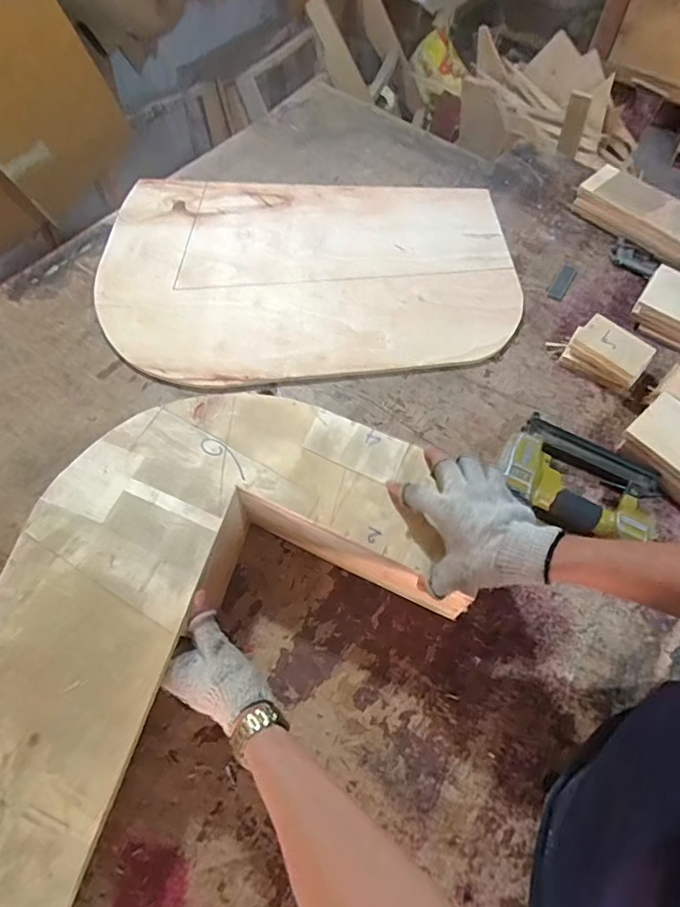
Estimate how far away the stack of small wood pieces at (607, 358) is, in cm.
78.8
